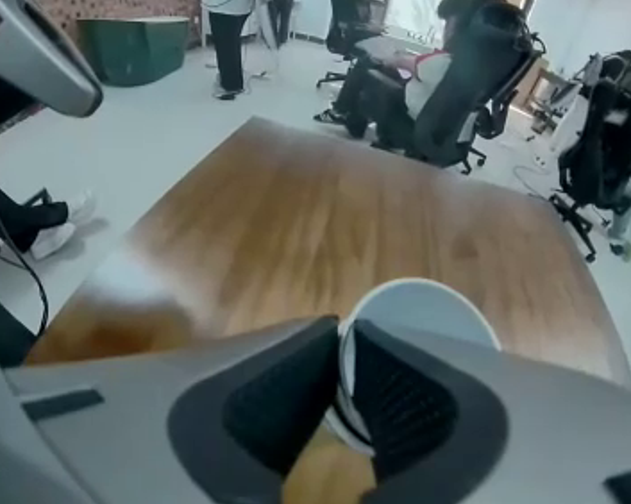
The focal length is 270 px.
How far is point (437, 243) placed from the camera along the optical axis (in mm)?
315

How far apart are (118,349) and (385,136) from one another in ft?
4.329

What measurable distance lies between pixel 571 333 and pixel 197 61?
3782 millimetres

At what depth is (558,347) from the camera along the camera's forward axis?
236 mm

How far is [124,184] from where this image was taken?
1323 mm

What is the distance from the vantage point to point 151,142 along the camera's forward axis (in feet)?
5.201

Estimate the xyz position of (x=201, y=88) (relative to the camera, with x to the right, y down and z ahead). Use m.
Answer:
(-1.130, -1.475, 2.167)

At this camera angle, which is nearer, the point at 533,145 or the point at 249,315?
the point at 249,315

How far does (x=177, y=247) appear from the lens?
0.267 meters

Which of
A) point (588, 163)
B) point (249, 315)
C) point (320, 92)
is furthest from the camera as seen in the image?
point (320, 92)

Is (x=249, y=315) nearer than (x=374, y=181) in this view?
Yes

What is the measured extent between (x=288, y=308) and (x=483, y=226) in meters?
0.291

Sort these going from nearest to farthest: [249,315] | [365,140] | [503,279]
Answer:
[249,315]
[503,279]
[365,140]

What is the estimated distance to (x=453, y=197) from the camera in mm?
377

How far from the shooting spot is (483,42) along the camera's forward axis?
0.681m

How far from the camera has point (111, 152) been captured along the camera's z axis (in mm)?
1466

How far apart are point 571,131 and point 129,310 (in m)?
3.843

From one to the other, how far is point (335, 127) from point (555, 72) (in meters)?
4.420

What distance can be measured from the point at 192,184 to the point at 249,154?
3.87 inches

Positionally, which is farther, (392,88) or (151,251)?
(392,88)

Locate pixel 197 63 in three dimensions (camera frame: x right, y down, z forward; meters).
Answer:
(-1.479, -2.135, 2.594)

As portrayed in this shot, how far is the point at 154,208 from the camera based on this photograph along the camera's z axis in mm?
291

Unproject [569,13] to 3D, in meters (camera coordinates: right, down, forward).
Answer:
(4.152, -3.602, 2.126)
